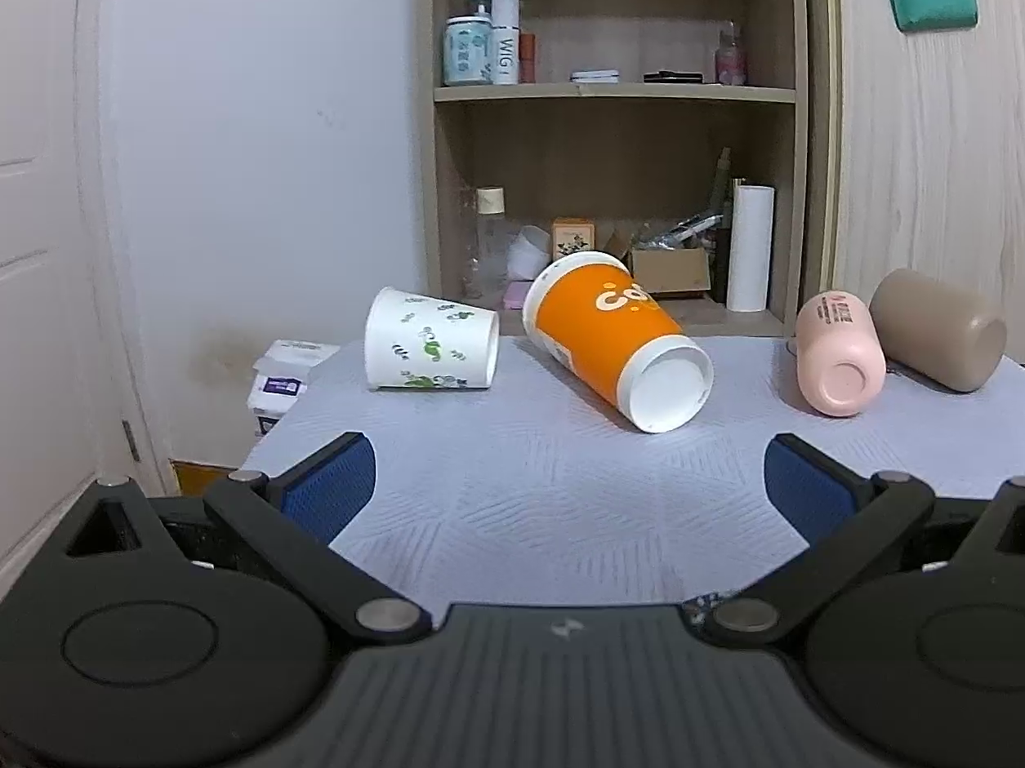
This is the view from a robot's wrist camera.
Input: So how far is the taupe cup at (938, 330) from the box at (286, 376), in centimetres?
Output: It's about 92.9 cm.
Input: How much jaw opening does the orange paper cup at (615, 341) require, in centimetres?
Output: Roughly 7.2 cm.
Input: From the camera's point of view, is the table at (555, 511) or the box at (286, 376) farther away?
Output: The box is deeper.
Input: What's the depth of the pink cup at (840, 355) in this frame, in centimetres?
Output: I'd say 36.1 cm.
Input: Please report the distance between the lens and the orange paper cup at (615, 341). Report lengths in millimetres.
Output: I'd say 374 mm.
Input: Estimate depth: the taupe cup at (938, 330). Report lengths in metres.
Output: Approximately 0.401 m.
